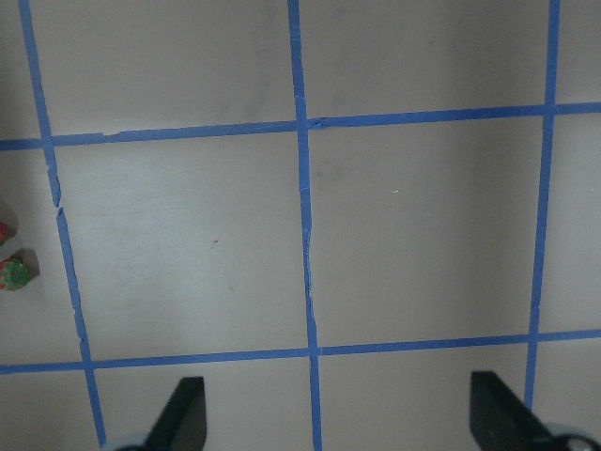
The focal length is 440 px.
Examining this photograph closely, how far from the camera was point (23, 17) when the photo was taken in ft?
1.28

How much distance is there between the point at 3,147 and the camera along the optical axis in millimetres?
417

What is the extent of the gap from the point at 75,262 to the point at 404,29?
1.290 feet

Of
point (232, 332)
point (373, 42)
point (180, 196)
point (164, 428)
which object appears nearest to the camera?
point (164, 428)

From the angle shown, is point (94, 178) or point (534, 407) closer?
point (94, 178)

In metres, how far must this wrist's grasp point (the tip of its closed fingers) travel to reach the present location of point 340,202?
0.29

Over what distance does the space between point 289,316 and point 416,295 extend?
135 mm

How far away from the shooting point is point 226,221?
1.437 ft

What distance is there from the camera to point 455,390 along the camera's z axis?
1.595 ft

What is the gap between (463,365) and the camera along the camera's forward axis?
1.572 ft

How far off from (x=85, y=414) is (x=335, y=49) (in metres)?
0.47

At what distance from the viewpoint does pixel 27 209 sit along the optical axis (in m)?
0.43

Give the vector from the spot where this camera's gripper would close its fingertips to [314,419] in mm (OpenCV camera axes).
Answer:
(1, 160, 332)

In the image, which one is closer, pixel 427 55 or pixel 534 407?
pixel 427 55

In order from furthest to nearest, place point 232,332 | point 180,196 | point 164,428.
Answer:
point 232,332 > point 180,196 > point 164,428

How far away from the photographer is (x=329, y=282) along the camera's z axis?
1.492 feet

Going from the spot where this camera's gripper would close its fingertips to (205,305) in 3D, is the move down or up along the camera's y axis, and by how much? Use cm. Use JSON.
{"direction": "down", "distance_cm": 2.5}

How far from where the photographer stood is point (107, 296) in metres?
0.45

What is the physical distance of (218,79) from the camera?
1.335ft

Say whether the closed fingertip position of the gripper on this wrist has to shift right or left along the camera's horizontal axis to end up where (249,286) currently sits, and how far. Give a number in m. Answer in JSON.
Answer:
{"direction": "left", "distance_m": 0.067}

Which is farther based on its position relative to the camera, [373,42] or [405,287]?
[405,287]

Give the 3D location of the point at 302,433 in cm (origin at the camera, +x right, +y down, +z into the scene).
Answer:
(0.1, 23.5, 49.6)

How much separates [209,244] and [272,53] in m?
0.20

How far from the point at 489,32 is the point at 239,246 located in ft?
1.02

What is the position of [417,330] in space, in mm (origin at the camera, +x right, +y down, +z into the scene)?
(124, 111, 469)

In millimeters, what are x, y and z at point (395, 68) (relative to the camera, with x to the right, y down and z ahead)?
(88, -148, 407)

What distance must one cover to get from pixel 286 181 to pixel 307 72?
0.341 ft
